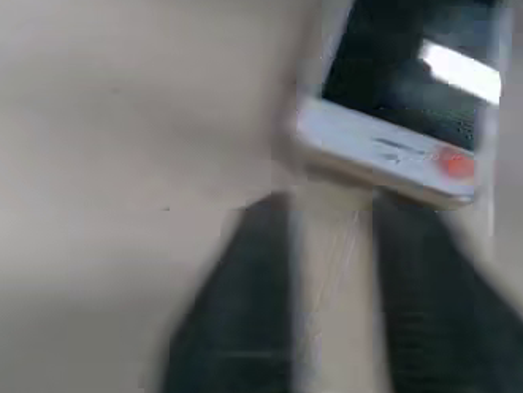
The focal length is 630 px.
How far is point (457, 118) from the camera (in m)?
0.180
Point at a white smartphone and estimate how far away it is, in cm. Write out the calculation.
Location: (400, 102)
Opposite edges: (327, 17), (502, 74)
Apparent size = √((502 - 327)² + (74 - 17)²) = 184 px
True size ≈ 5.7 cm
Depth = focal length · true size / apparent size = 630 · 5.7 / 184 = 19.5 cm
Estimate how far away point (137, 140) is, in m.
0.165
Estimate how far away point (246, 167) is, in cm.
16.7
